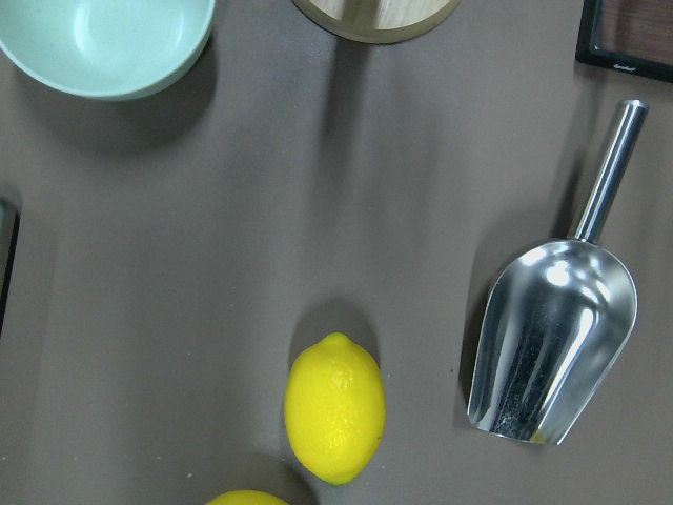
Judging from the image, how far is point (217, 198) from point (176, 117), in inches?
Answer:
About 2.5 inches.
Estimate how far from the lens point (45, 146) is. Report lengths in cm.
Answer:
About 33.3 centimeters.
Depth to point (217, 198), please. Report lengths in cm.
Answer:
About 34.1 centimeters.
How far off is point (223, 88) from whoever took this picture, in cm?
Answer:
About 34.3 centimeters.
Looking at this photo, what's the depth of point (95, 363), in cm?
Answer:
About 33.3 centimeters.
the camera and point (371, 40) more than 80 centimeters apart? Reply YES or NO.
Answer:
NO.
